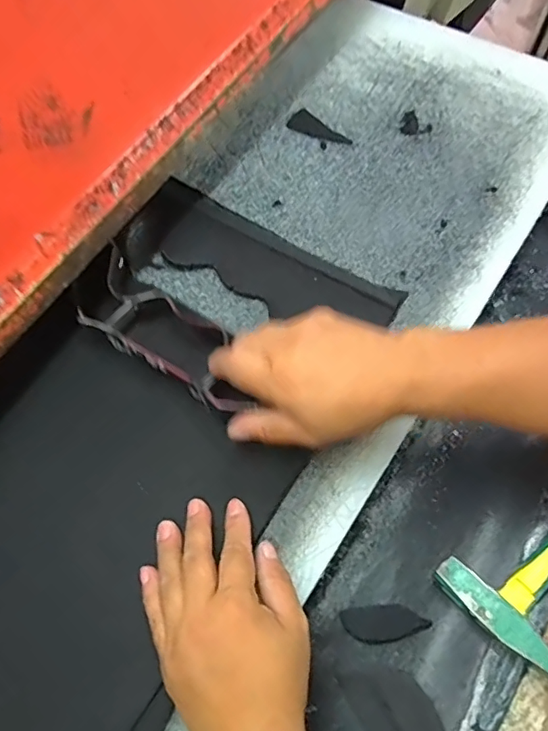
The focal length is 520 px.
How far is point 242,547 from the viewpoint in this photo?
343 mm

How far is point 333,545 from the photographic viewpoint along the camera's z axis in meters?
0.371

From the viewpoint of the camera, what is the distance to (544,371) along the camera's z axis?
0.310 meters

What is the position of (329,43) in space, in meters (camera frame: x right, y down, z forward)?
(0.063, -0.364, 0.599)

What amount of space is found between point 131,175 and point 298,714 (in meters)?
0.389

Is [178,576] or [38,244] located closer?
[178,576]

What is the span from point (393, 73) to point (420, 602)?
20.98 inches

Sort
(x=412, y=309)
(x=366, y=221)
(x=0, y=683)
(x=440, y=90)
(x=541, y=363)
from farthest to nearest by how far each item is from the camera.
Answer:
(x=440, y=90) > (x=366, y=221) > (x=412, y=309) > (x=0, y=683) > (x=541, y=363)

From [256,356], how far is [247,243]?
17.7cm

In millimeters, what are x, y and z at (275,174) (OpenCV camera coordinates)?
(1, -191, 523)

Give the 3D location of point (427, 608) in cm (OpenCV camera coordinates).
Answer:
(11.4, 18.1, 38.1)

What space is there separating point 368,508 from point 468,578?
3.48 inches

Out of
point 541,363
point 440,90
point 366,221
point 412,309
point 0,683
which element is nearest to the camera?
point 541,363

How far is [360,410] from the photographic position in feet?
1.054

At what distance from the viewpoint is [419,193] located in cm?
50.6

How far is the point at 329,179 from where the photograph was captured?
1.700 feet

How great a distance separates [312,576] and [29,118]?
35.5 centimetres

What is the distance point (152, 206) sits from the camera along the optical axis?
502 mm

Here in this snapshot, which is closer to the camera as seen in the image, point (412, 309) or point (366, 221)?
point (412, 309)

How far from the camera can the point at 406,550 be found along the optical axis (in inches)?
15.78

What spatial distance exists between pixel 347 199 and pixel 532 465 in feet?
0.956

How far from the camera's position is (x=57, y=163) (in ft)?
1.195
